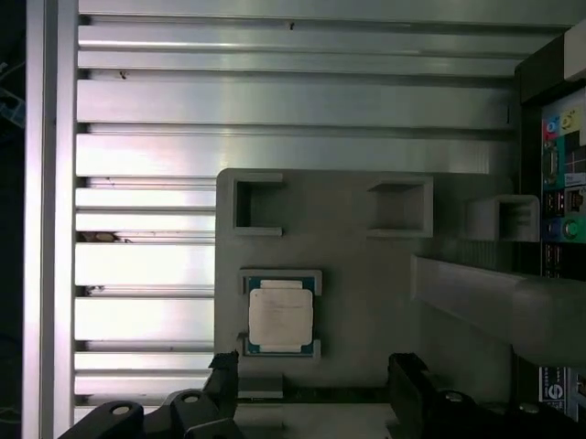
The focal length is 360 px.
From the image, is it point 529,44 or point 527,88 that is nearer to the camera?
point 527,88

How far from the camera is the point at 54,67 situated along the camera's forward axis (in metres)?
0.26

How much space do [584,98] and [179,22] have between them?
10.80 inches

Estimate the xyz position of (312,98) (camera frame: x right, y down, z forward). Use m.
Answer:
(0.015, -0.092, 0.265)

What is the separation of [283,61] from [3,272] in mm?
1173

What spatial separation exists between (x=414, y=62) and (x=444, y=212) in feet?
0.37

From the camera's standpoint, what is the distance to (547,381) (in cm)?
25.1

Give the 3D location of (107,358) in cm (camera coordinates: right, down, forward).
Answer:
(-13.5, 9.8, 26.2)

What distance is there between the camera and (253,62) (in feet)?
0.87

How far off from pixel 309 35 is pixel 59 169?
0.21 meters

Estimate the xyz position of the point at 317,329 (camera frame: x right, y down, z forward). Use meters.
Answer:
(0.017, 0.076, 0.259)

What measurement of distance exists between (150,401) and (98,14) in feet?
0.94

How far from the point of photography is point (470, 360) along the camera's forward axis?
262mm

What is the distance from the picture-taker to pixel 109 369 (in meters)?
0.26

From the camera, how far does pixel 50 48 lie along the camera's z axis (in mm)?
261

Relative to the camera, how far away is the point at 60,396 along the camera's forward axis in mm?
259

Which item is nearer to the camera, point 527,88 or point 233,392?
point 233,392

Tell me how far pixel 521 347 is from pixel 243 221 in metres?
0.16

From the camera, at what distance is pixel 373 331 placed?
26.0cm

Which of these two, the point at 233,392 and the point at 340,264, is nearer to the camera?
the point at 233,392

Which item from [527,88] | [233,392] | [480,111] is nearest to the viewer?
[233,392]

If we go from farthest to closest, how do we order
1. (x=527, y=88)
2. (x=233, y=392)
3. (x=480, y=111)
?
1. (x=480, y=111)
2. (x=527, y=88)
3. (x=233, y=392)

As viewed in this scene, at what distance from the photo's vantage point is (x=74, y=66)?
260 mm
